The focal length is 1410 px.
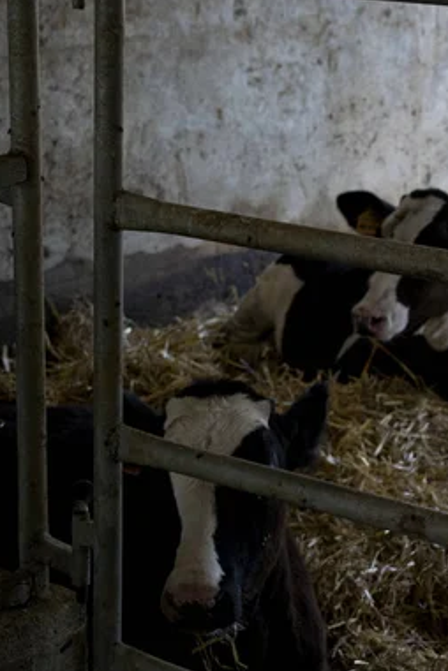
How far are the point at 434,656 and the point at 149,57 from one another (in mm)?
3352

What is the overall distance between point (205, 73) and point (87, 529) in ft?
14.3

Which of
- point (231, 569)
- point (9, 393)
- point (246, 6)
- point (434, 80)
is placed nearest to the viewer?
point (231, 569)

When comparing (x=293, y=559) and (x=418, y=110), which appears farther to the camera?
(x=418, y=110)

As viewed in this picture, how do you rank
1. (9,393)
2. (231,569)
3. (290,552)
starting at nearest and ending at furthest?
(231,569) < (290,552) < (9,393)

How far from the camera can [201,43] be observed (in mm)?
6360

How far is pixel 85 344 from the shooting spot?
5786mm

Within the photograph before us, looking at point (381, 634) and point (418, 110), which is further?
point (418, 110)

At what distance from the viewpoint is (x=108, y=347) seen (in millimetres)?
2269

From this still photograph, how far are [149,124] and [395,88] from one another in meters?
1.74

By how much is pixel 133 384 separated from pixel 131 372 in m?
0.16

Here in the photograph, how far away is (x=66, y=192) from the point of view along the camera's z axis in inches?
235

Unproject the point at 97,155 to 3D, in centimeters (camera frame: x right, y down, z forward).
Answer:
(-20, -28, 221)

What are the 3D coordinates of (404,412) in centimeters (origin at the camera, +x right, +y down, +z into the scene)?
(69, 30, 540)

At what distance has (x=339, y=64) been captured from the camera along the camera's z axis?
7.06m

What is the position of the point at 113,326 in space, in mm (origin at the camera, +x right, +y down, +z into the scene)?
(-176, -14, 2263)

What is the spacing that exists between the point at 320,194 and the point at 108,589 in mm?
4924

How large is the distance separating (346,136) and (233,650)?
454 centimetres

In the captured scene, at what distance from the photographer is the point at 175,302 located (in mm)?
6494

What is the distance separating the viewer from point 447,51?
25.3 ft

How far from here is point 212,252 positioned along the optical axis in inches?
262

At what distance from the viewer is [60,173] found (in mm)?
5915

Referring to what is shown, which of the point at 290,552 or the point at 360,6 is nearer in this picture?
the point at 290,552
